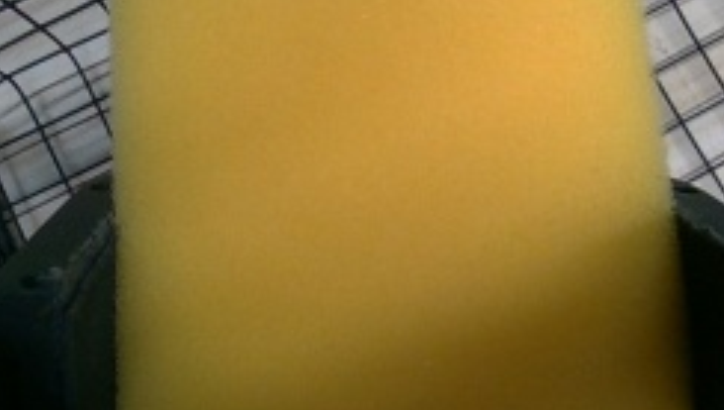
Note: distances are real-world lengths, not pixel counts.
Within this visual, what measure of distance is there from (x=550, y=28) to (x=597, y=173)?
17 mm

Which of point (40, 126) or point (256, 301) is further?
point (40, 126)

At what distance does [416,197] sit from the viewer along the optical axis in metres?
0.071

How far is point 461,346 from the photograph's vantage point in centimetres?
7.1

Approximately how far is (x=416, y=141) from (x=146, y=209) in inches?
1.22

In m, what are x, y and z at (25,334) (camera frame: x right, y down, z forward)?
(-0.033, 0.012, 0.061)

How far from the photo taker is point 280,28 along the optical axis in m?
0.071

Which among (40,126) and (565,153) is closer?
(565,153)

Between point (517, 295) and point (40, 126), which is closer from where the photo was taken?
point (517, 295)

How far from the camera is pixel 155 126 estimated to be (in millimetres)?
71

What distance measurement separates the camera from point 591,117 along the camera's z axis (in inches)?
2.90

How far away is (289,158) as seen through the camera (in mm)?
71

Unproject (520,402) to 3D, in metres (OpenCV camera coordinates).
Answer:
(0.017, 0.021, 0.072)

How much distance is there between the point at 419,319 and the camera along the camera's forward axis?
0.233 feet

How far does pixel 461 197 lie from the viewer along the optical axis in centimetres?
7.2

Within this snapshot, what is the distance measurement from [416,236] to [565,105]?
22 millimetres

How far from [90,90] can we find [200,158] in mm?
85

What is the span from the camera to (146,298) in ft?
0.232

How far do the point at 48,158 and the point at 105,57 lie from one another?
26 mm

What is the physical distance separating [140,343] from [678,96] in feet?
0.439

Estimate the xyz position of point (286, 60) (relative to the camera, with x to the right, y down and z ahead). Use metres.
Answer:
(-0.009, -0.016, 0.071)
